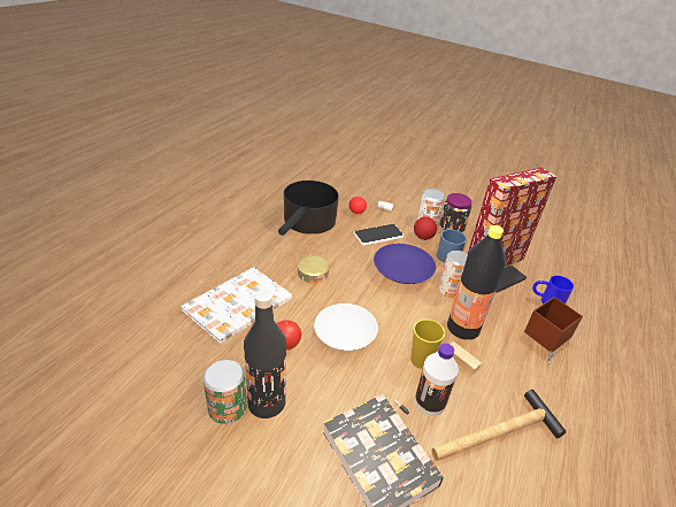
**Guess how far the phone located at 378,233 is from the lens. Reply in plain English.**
The phone located at 378,233 sits 58.8in from the camera.

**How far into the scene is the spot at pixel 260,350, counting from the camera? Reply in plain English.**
The scene depth at the spot at pixel 260,350 is 33.4in.

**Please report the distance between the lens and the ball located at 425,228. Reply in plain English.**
The ball located at 425,228 lies at roughly 57.1in from the camera.

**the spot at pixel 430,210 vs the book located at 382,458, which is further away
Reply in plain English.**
Of the spot at pixel 430,210 and the book located at 382,458, the camera is farther from the spot at pixel 430,210.

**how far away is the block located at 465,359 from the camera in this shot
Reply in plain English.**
Relative to the camera, the block located at 465,359 sits at a depth of 42.8in.

